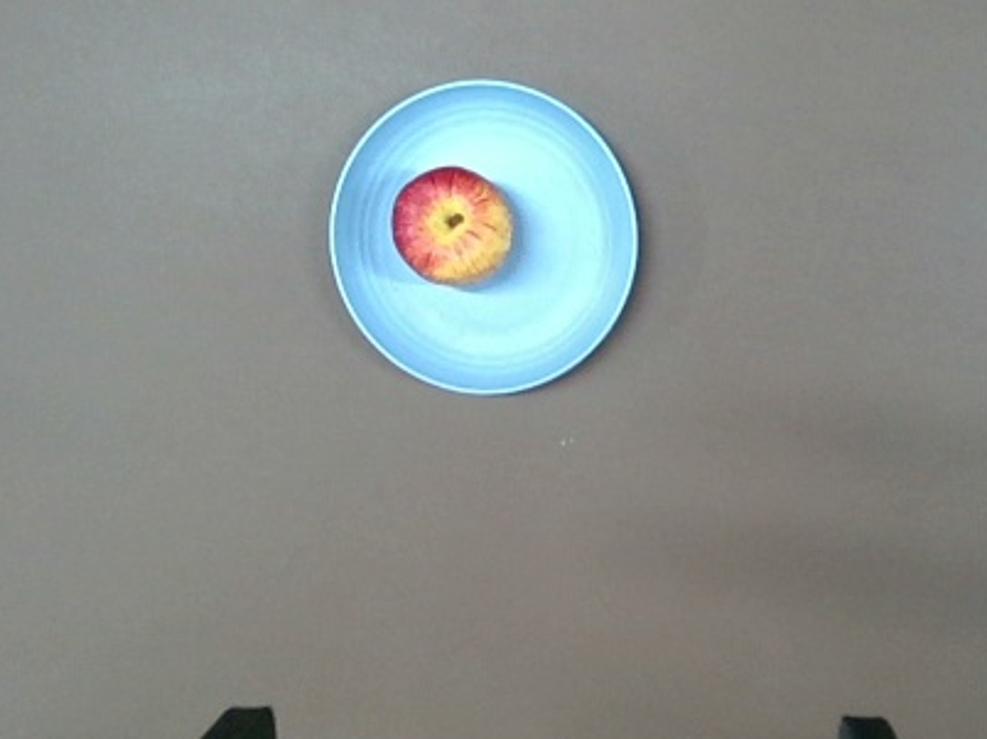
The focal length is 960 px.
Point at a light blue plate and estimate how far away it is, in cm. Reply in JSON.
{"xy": [504, 335], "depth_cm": 64.0}
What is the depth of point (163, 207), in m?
0.644
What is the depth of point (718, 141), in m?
0.623
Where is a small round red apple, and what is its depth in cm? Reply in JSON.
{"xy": [450, 212], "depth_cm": 57.4}
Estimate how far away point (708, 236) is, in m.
0.633
